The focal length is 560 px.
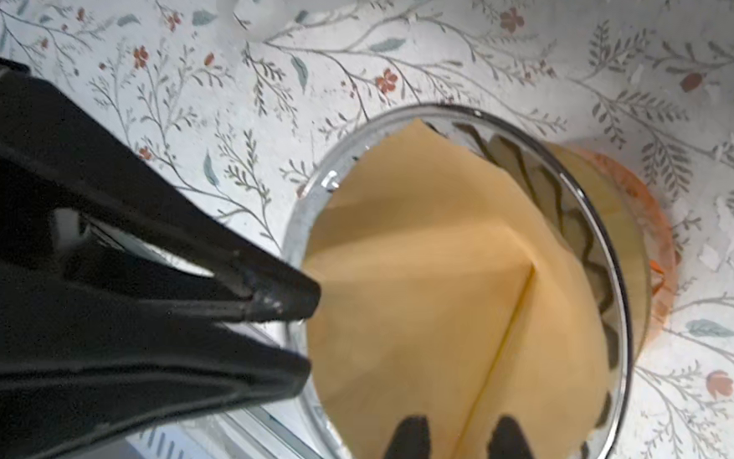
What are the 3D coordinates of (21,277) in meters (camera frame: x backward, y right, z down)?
(-0.113, -0.059, 0.006)

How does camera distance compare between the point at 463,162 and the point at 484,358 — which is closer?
the point at 463,162

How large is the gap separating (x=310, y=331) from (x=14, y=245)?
0.079 metres

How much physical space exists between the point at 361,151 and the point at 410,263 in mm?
47

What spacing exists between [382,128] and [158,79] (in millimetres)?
369

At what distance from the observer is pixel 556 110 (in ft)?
0.941

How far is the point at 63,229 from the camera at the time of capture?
0.460 feet

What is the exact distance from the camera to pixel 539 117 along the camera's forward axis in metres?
0.293

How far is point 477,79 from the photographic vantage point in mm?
313

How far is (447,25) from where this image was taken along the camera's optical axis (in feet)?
1.058

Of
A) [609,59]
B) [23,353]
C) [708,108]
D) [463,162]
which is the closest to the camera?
[23,353]

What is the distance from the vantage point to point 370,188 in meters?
0.178

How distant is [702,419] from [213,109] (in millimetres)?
366

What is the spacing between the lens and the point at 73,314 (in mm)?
115

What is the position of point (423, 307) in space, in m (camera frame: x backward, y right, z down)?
(-0.197, 0.021, 0.023)

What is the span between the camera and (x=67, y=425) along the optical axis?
0.141 metres

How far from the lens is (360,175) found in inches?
6.86

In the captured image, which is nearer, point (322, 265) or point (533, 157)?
point (533, 157)

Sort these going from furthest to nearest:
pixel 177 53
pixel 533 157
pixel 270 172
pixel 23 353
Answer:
pixel 177 53 → pixel 270 172 → pixel 533 157 → pixel 23 353

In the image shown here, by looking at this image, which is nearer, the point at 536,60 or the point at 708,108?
the point at 708,108

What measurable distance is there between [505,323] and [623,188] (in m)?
0.107

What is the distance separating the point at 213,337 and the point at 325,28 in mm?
288

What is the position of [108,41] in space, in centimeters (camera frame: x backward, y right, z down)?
(-51.4, -22.0, -15.7)
